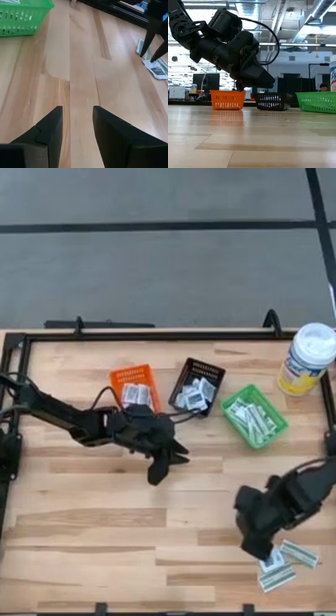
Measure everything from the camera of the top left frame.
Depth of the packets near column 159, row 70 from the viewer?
~34.1 cm
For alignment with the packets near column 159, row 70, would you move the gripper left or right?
right
